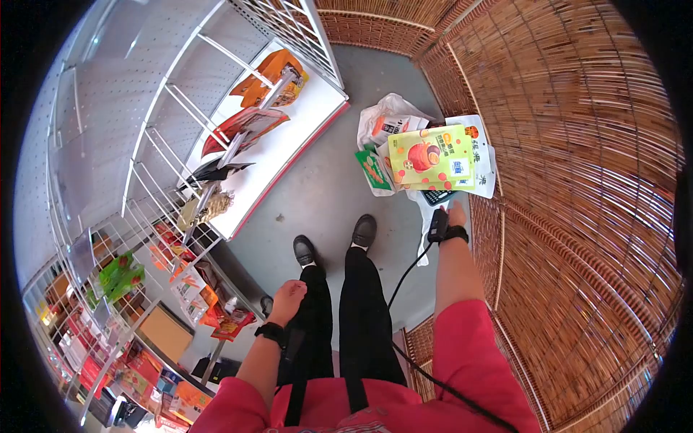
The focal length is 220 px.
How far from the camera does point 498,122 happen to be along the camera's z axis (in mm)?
405

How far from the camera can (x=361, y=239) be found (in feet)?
2.956

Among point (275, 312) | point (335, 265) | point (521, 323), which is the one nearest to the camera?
point (275, 312)

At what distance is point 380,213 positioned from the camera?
3.047ft

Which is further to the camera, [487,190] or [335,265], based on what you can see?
[335,265]

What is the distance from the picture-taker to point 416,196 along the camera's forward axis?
85.7cm

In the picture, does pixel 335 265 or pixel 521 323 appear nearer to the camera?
pixel 521 323

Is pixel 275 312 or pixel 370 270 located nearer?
pixel 275 312

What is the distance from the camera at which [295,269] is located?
1064 mm

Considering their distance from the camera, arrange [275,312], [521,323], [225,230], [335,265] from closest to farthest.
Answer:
[275,312]
[521,323]
[225,230]
[335,265]

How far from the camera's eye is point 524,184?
0.410 metres

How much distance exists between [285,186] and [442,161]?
602mm

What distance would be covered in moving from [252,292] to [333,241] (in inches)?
22.70

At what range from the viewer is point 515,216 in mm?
496

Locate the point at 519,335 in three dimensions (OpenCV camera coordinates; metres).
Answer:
(0.575, 0.393, 0.534)

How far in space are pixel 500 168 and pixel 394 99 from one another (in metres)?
0.438

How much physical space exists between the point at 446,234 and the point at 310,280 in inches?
24.81

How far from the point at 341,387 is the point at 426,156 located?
596mm

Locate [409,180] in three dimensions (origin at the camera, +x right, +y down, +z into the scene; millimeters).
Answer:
(167, -124, 637)

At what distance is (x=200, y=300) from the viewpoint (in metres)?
0.754

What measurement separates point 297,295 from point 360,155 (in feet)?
1.811

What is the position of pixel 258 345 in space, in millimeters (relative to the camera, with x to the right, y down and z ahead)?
(-176, 226, 336)

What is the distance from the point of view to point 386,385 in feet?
1.294
